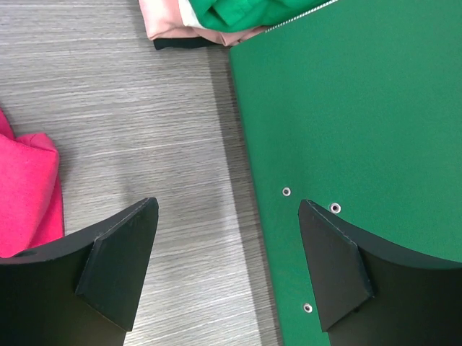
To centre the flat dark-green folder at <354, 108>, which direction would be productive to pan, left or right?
right
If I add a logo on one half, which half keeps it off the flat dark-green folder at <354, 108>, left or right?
left
